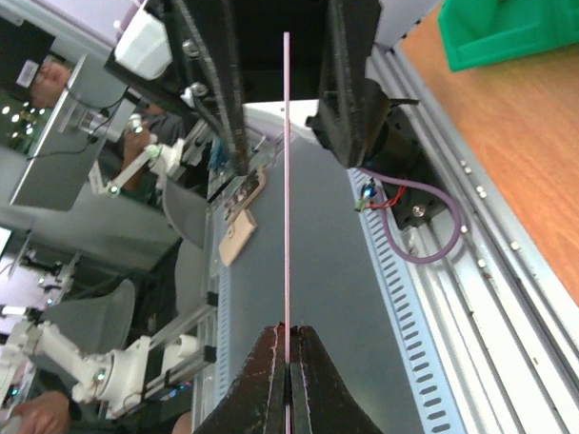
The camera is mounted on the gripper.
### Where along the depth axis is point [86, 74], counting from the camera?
0.757 m

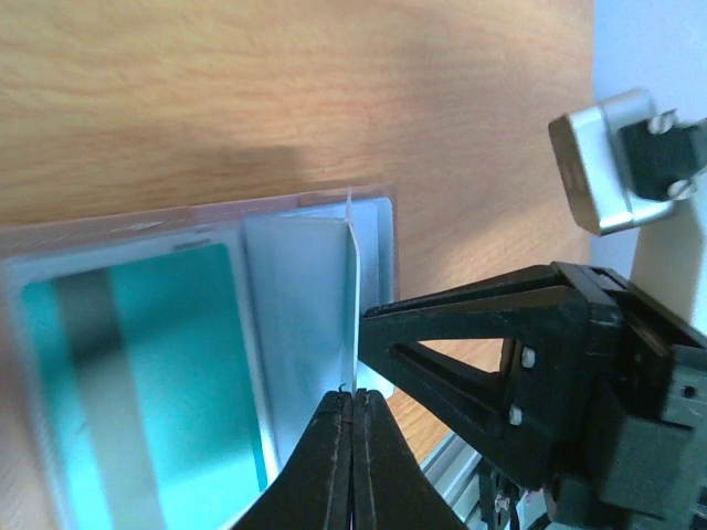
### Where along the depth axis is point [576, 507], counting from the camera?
0.124 m

